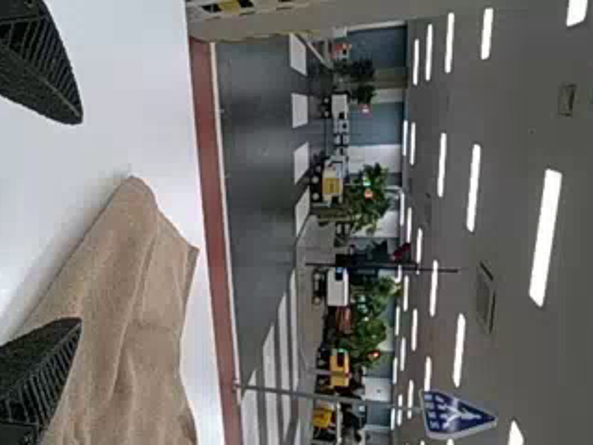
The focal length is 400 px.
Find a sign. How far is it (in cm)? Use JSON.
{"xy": [456, 419], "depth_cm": 288.5}
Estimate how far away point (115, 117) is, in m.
0.407
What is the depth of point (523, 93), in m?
4.187
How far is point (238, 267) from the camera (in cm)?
371.2
